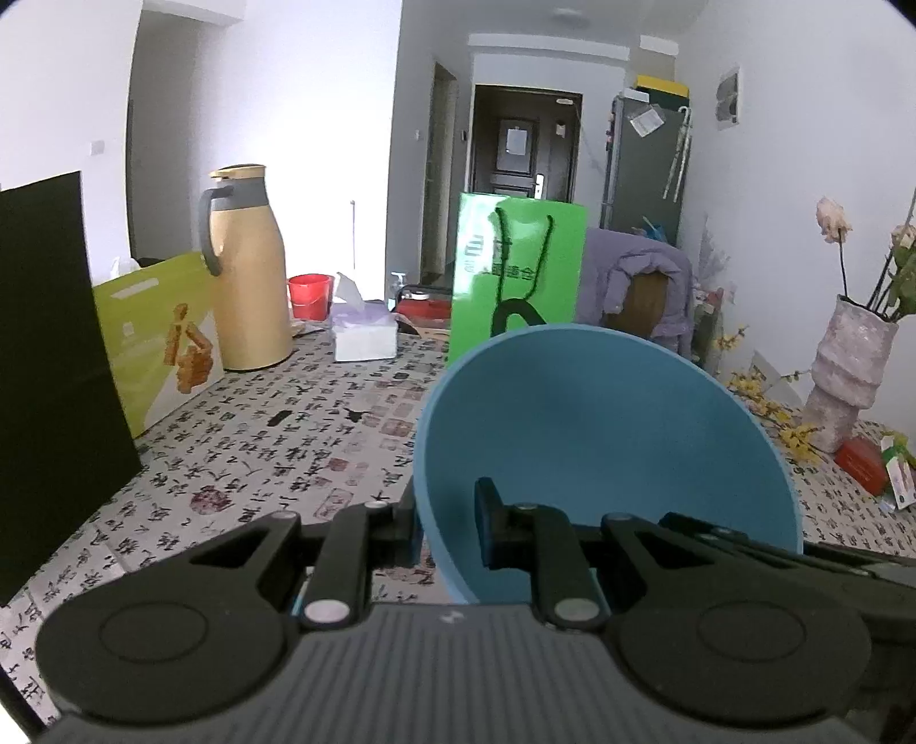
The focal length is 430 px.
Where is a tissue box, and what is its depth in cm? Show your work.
Pixel: (364, 334)
Edge pixels: (333, 333), (397, 330)
Size in pixels = √((397 - 333)² + (333 - 330)²) = 64 px
Actual size ≈ 10.6 cm
Distance = focal length · actual size / size in pixels = 430 · 10.6 / 64 = 71.2 cm
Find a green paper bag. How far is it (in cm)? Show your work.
Pixel: (532, 288)
Edge pixels: (454, 278), (577, 288)
Size in pixels = √((577 - 454)² + (288 - 278)²) = 123 px
Actual size ≈ 17.9 cm
Distance = focal length · actual size / size in pixels = 430 · 17.9 / 123 = 62.6 cm
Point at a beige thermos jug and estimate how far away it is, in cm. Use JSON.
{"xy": [240, 233], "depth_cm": 56.3}
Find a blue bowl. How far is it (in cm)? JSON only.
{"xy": [589, 422], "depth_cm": 20.9}
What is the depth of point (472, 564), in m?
0.154
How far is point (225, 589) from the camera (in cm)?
6.0
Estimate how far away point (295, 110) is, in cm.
259.2
